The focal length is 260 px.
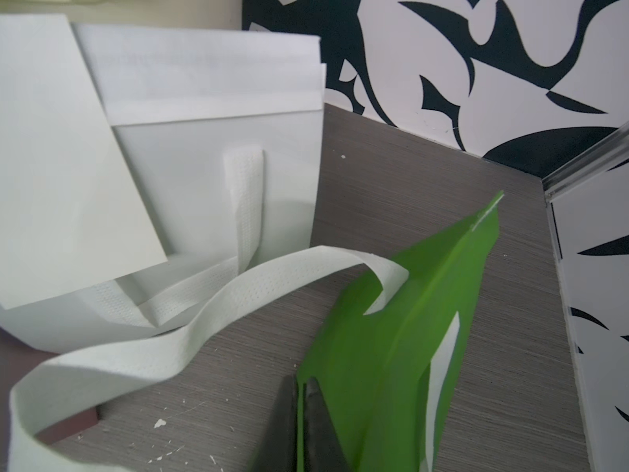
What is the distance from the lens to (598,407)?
360mm

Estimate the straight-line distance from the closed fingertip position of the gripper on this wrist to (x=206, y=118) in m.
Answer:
0.127

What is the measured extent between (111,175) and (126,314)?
10.8 centimetres

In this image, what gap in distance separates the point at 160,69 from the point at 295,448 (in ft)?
0.492

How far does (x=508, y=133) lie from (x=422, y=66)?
20.9cm

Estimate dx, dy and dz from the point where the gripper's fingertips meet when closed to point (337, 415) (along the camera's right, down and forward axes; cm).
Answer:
(1.0, 1.5, 0.9)

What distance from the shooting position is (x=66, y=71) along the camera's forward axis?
108 millimetres

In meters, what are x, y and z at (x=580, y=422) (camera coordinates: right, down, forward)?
(0.343, 0.224, 0.347)

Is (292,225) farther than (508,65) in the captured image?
No

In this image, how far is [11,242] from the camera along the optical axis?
130 mm

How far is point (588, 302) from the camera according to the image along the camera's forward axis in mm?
431

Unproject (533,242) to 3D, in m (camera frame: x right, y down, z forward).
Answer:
(0.373, 0.010, 0.460)

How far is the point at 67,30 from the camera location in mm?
105

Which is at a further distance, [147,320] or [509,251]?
[509,251]

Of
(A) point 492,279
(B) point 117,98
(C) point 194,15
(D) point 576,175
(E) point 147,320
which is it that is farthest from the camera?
(D) point 576,175

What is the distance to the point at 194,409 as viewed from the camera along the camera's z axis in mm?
271

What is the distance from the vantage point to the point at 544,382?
36.1 cm

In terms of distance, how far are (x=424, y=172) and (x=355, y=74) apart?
208mm

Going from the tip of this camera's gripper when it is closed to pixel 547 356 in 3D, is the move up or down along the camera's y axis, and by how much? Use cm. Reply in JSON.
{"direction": "down", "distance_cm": 10.6}

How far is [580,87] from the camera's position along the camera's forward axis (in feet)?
1.379

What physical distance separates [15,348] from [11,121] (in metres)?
0.173

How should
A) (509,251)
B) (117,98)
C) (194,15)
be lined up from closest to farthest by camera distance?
(117,98), (194,15), (509,251)

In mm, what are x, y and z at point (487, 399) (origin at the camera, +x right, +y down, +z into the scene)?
(218, 193, 337)

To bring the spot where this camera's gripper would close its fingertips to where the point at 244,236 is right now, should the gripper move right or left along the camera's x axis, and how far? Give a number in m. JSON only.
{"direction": "left", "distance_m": 0.048}

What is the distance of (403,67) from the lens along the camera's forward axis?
454 mm

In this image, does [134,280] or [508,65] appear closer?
[134,280]

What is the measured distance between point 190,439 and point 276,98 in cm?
30.3
